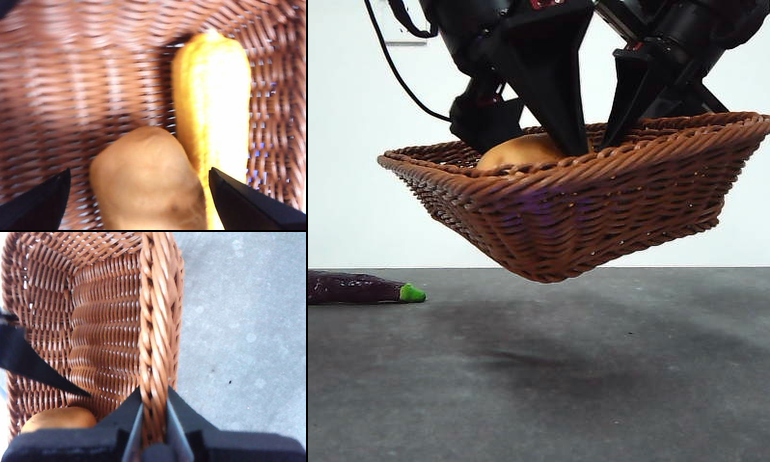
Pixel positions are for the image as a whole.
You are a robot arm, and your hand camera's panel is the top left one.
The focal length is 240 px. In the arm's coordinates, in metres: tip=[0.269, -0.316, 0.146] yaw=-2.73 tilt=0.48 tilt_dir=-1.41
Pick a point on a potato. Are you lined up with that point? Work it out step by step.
Potato: pixel (147, 191)
Going straight down, the gripper lands at: (140, 176)
Gap right in the picture ≈ 0.002 m
Gap up in the picture ≈ -0.006 m
Picture right, in the arm's axes = (cos(yaw), sin(yaw)) = (cos(-2.73), sin(-2.73)) = (-0.916, -0.400)
Picture up, in the arm's axes = (-sin(yaw), cos(yaw)) = (0.400, -0.916)
Move = gap right * picture right + gap up * picture up = 0.002 * (-0.916, -0.400) + (-0.006) * (0.400, -0.916) = (-0.004, 0.005) m
Target = tip + move = (0.269, -0.316) + (-0.004, 0.005) = (0.265, -0.311) m
Length of the move = sqrt((-0.004)^2 + 0.005^2) = 0.006 m
Lined up (within 0.02 m)? 0.006 < 0.02, so yes
